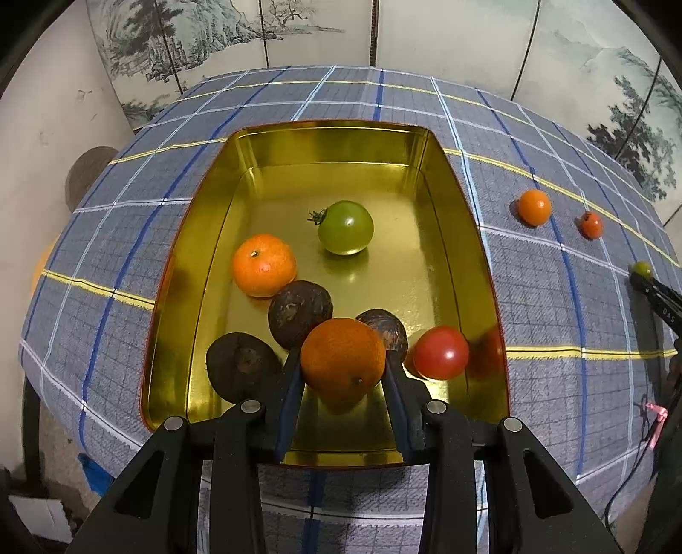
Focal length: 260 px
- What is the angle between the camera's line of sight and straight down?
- Approximately 29°
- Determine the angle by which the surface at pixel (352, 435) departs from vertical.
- Approximately 89°
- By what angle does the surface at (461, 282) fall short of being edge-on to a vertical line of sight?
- Approximately 2°
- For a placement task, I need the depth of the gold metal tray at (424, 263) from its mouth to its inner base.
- Approximately 45 millimeters
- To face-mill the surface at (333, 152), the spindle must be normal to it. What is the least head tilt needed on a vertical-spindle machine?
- Approximately 89°
